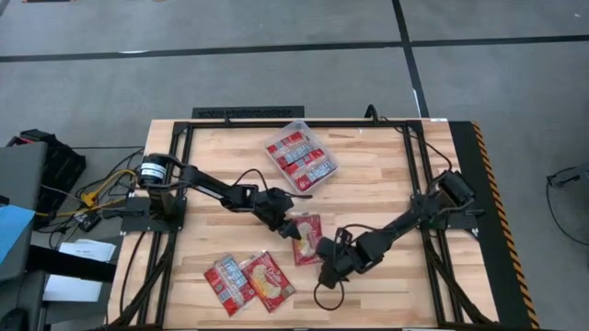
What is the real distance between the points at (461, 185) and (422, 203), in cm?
9.7
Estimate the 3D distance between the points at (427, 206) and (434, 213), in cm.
2.1
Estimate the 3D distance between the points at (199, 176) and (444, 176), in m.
0.58
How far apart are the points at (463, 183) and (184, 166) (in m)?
0.65
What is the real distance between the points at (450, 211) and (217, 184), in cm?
57.2
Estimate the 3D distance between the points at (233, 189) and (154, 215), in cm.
27.8
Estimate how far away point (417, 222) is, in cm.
66.7
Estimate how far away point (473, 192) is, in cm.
64.9
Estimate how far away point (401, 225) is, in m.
0.69
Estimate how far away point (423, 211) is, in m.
0.66
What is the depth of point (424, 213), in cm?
65.6
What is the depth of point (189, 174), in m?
0.71
